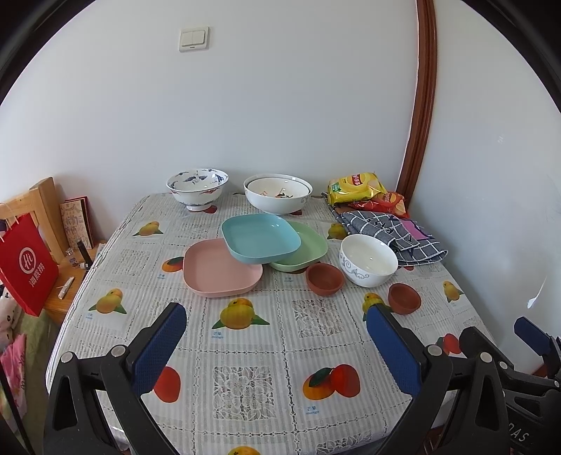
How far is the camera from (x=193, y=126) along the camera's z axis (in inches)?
22.44

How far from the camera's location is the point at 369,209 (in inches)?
25.01

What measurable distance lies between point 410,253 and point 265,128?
0.555m

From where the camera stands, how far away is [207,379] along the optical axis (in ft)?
0.771

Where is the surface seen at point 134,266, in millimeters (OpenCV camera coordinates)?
(-299, 47, 380)

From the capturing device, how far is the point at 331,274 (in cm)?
39.6

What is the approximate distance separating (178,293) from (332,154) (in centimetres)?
63.6

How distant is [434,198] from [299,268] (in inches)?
24.16

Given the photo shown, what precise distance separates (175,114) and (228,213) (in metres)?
0.377

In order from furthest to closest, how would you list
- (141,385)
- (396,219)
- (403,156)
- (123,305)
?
(403,156)
(396,219)
(123,305)
(141,385)

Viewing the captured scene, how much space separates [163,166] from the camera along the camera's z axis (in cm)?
62.3

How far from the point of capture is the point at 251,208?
2.024 ft

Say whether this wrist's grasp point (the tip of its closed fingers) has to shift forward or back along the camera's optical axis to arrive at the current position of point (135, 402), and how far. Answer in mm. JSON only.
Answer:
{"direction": "back", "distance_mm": 91}

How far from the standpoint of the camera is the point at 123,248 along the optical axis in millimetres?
418

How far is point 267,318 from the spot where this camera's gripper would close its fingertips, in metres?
0.218

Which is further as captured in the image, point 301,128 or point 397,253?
point 301,128

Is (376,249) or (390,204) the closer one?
(376,249)

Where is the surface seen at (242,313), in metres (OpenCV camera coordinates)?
(-0.057, 0.112, 0.332)

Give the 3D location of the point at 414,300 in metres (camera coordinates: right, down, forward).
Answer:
(0.265, 0.109, 0.344)

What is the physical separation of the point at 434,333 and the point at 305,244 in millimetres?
346

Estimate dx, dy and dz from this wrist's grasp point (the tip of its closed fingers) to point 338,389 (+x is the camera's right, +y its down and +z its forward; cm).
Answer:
(8.3, 16.4, 10.7)

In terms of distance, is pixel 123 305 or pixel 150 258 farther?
pixel 150 258

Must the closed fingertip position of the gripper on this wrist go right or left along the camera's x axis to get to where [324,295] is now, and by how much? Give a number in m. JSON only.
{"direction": "right", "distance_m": 0.083}

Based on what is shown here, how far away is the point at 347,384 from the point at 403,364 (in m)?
0.235

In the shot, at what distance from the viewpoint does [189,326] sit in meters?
0.297

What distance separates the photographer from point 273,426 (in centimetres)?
19.1

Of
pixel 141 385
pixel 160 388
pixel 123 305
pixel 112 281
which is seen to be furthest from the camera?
pixel 112 281
